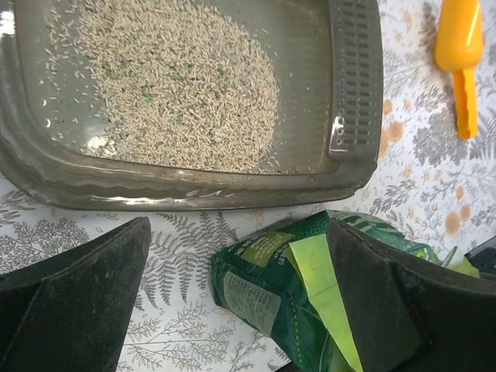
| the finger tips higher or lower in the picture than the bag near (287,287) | higher |
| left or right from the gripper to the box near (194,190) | left |
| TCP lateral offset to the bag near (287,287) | right by 1.5 inches |
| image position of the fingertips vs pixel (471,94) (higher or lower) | lower |
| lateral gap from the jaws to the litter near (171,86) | left by 2.7 inches |
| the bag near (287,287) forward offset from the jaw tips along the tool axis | 0.5 inches |
